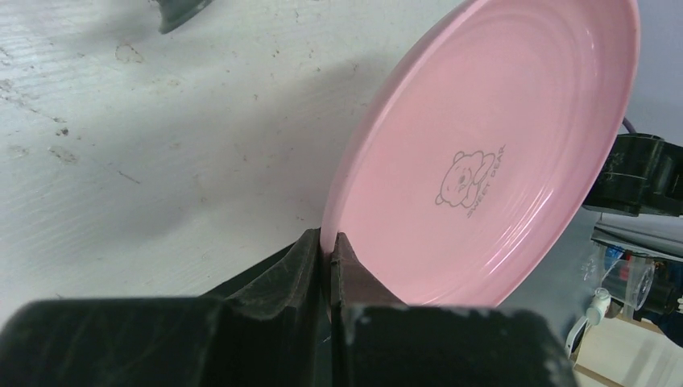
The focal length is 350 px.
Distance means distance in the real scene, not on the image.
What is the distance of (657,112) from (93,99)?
2.536ft

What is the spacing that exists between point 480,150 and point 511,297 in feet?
1.380

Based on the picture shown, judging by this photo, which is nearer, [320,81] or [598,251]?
[320,81]

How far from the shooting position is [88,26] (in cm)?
16.4

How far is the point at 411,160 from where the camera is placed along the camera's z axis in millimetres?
156

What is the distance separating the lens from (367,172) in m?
0.143

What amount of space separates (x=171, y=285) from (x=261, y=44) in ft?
0.519

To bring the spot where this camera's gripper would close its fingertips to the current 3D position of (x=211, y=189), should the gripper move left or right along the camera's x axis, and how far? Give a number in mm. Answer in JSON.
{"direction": "left", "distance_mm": 74}

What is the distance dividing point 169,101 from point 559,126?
22.1cm

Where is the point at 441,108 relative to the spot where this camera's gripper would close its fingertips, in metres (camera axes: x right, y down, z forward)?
(0.049, -0.056, 0.001)

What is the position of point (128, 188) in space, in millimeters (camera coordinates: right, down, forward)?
(-115, -5, 188)

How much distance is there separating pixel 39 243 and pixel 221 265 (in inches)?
3.75

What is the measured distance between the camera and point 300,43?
0.758ft

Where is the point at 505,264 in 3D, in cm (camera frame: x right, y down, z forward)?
(11.0, 4.4, 22.9)

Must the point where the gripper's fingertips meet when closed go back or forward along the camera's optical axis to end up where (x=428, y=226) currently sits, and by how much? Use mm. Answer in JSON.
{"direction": "forward", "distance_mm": 35}

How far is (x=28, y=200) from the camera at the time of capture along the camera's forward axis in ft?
0.537

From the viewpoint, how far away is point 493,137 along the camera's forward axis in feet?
0.588

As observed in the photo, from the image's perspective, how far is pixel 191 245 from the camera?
21.5 centimetres

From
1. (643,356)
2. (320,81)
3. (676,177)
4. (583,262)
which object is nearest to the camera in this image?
(320,81)

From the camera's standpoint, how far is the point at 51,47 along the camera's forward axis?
0.517 feet

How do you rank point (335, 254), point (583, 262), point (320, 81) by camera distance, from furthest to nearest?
1. point (583, 262)
2. point (320, 81)
3. point (335, 254)

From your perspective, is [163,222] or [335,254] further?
[163,222]

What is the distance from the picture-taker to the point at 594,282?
2.525 ft

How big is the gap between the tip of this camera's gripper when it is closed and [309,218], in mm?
117

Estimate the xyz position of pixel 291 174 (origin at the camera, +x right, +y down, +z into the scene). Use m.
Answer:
(-0.034, -0.017, 0.248)

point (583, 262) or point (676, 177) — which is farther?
point (583, 262)

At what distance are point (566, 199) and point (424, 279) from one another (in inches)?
4.32
